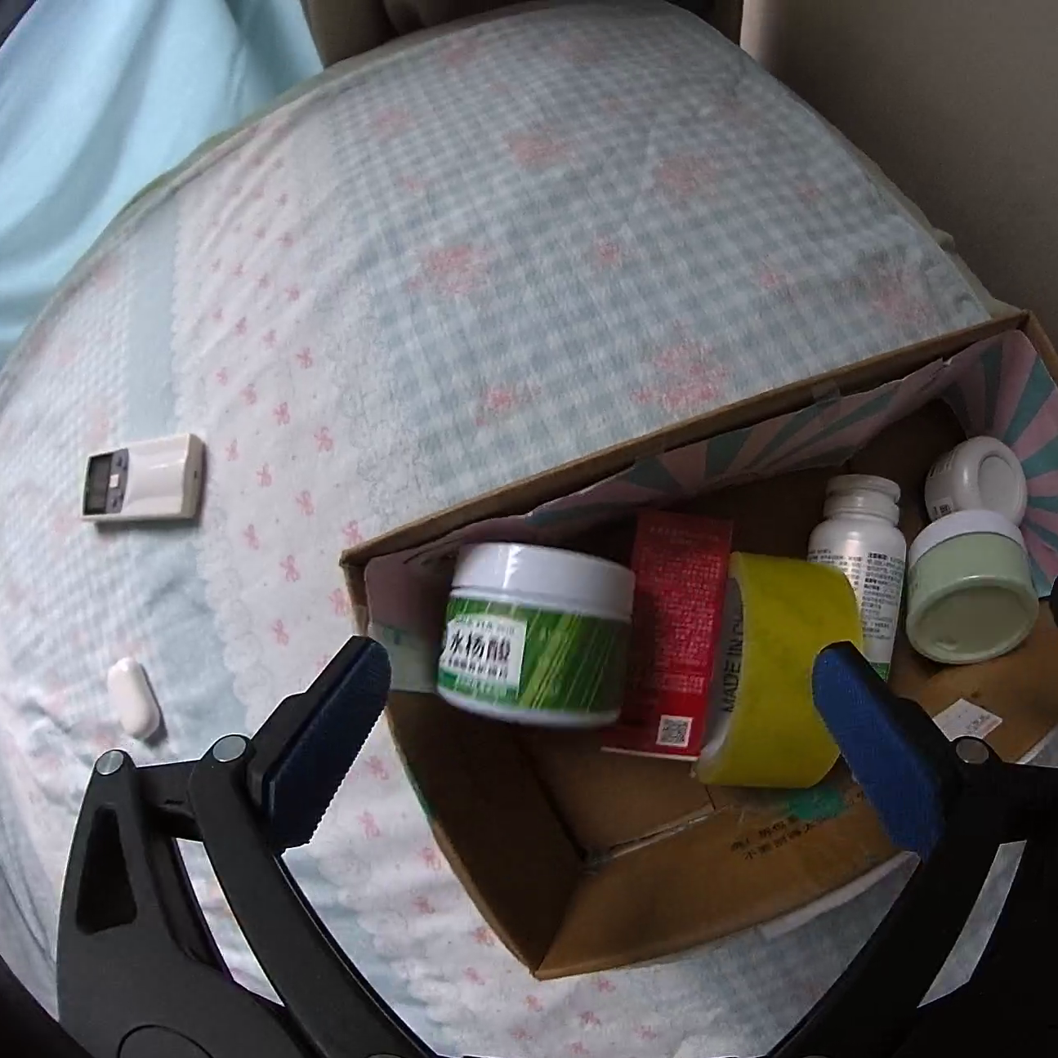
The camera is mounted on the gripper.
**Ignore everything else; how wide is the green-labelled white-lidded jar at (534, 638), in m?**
Approximately 0.07 m

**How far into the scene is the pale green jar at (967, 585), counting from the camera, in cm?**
Approximately 18 cm

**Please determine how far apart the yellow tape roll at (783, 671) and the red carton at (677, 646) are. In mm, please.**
Approximately 54 mm

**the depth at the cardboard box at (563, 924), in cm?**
Approximately 15 cm

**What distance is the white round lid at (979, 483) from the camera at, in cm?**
Approximately 20 cm

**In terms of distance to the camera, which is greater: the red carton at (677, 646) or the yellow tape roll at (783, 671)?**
The red carton

